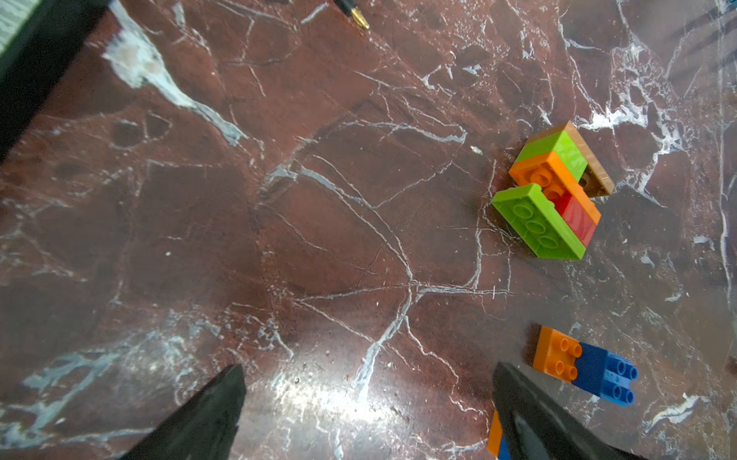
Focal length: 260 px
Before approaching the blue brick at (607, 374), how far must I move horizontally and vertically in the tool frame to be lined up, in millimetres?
175 millimetres right and 85 millimetres down
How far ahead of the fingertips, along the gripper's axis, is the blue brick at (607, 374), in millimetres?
60 millimetres
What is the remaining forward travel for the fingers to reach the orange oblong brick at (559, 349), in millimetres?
72 millimetres
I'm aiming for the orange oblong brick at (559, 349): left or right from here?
Right
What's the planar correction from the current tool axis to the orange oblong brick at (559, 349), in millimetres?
144 millimetres right and 75 millimetres down
